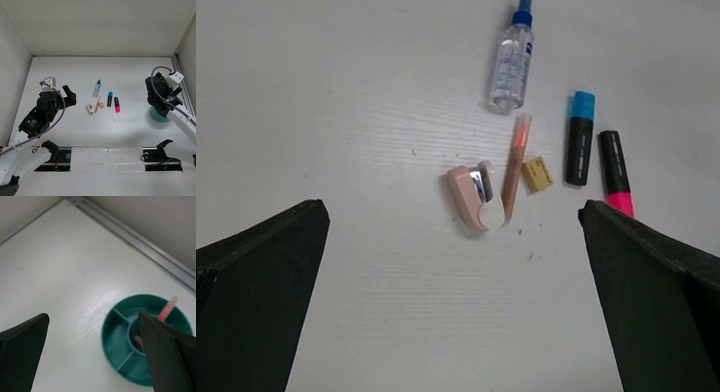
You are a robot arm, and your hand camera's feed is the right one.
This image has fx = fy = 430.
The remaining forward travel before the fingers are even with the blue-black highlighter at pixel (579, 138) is 22.8 cm.
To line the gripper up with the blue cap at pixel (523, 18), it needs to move 6.3 cm right.
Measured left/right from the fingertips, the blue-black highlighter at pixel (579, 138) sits 12.4 cm right.
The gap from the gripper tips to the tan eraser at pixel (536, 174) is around 29.3 cm.
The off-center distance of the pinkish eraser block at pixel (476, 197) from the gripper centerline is 1.1 cm right.
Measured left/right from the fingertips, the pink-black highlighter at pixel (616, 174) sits 16.6 cm right.
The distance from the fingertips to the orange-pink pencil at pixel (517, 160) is 29.0 cm.
